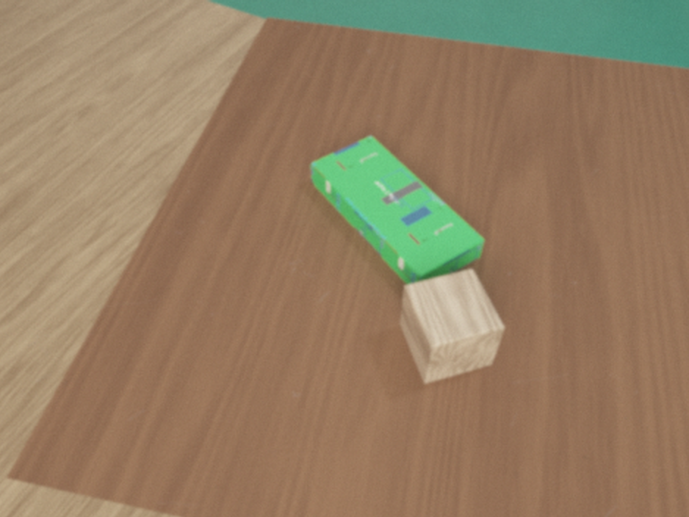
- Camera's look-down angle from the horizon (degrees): 51
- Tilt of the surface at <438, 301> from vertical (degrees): 90
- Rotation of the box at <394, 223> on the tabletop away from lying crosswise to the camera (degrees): 56
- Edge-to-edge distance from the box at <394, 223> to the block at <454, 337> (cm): 1.7
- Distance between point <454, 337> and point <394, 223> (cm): 10.2
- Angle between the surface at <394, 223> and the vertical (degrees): 90
